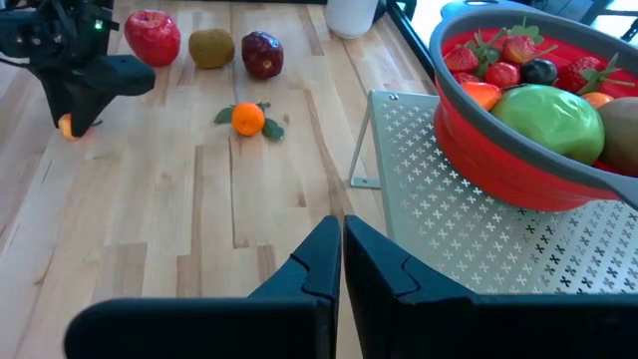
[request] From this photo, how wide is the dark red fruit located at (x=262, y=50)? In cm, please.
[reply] Approximately 6.2 centimeters
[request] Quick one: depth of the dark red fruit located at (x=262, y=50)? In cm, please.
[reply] Approximately 48.5 centimeters
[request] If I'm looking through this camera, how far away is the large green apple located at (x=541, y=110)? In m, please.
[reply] Approximately 0.209 meters
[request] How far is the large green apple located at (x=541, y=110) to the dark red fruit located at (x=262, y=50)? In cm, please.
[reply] Approximately 38.6 centimeters
